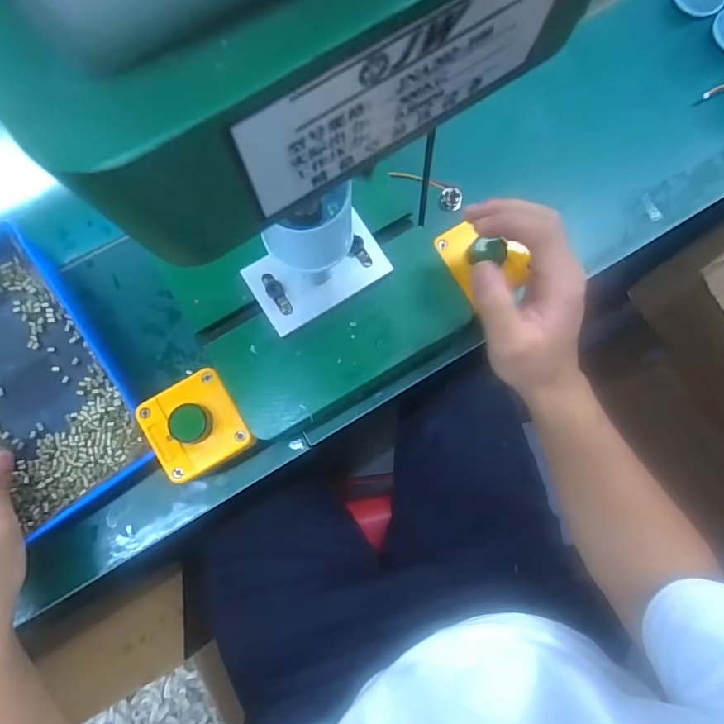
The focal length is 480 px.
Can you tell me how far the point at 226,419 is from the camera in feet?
1.171

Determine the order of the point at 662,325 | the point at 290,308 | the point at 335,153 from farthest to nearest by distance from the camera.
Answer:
1. the point at 662,325
2. the point at 290,308
3. the point at 335,153

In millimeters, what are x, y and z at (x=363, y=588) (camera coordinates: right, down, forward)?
(3, 276, 569)

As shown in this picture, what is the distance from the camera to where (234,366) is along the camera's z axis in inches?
14.10

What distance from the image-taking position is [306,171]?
10.8cm

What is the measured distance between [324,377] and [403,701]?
10.88 inches

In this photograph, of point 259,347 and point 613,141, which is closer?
point 259,347

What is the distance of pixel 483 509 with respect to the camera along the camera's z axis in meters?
0.538

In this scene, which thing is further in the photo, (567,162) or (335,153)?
(567,162)

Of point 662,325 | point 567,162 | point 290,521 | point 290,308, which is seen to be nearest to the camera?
point 290,308

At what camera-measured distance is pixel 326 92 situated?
0.288 feet

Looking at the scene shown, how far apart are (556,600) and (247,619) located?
0.355 m

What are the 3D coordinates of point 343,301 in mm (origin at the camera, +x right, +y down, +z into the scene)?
(-13, -45, 360)

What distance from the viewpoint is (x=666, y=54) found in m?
0.502

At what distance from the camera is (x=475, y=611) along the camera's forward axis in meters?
0.515

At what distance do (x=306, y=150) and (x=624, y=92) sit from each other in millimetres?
536

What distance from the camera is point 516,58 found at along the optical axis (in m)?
0.118

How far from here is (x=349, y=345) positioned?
0.360 m

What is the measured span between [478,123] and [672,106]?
213mm

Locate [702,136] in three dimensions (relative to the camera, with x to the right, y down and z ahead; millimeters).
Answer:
(346, -227, 481)

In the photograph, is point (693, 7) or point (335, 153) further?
point (693, 7)

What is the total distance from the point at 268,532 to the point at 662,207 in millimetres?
563

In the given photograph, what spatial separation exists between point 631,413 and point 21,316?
2.814ft
